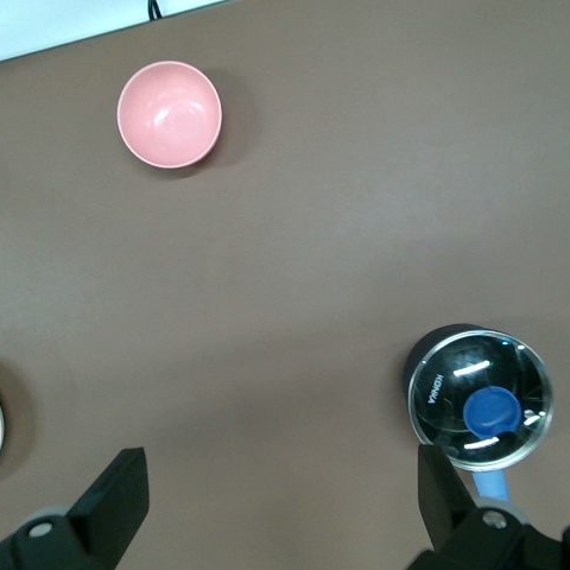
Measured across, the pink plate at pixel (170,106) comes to 13.5 cm.
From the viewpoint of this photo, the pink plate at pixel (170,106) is 62.7 cm away.
